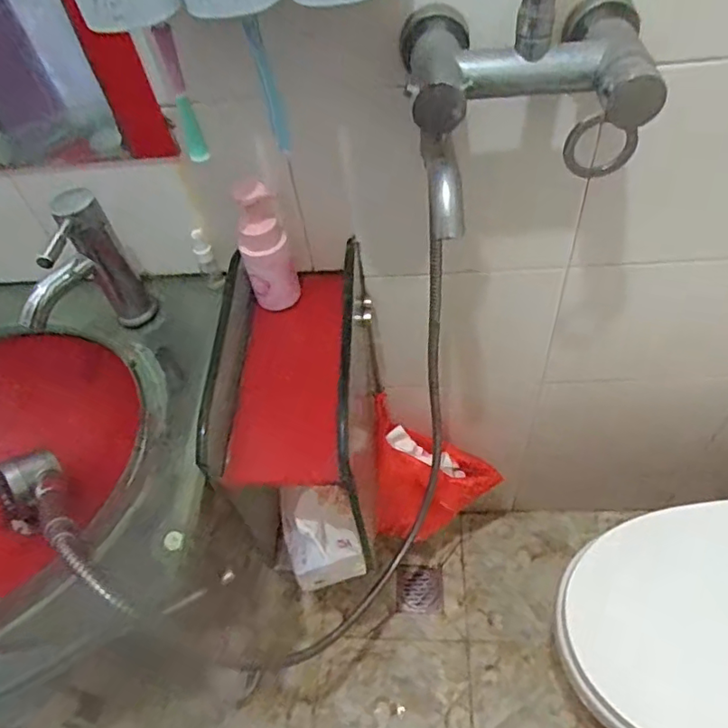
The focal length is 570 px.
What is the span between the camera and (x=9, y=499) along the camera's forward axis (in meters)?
0.675

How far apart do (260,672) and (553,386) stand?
789mm

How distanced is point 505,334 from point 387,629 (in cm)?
69.8

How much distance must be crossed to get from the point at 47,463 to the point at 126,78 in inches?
17.44

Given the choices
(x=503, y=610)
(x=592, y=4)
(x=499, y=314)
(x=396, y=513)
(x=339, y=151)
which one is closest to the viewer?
(x=592, y=4)

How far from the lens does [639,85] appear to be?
1.393 ft

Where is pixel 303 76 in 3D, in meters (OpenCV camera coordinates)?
(-0.059, -0.282, 0.557)

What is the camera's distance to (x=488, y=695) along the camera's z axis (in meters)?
1.089

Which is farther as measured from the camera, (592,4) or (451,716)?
(451,716)

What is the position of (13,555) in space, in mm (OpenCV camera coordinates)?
(-450, 246, 728)

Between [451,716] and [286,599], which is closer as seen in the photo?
[451,716]

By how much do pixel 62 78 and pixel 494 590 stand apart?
1.761 m

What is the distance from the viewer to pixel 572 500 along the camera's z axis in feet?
4.157

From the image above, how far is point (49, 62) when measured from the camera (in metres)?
1.611

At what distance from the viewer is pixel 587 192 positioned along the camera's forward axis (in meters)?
0.653

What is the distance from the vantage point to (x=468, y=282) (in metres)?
0.748

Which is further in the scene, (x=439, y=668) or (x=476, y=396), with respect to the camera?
(x=439, y=668)

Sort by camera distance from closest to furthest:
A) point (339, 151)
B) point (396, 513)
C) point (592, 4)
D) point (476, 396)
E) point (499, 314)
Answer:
point (592, 4) < point (339, 151) < point (499, 314) < point (476, 396) < point (396, 513)

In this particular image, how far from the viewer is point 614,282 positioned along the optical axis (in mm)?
744

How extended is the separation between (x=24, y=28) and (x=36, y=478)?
149.4cm

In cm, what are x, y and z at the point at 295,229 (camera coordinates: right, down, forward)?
(-8.4, -16.4, 69.6)

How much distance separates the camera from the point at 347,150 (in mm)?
638

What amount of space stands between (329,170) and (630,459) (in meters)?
0.858
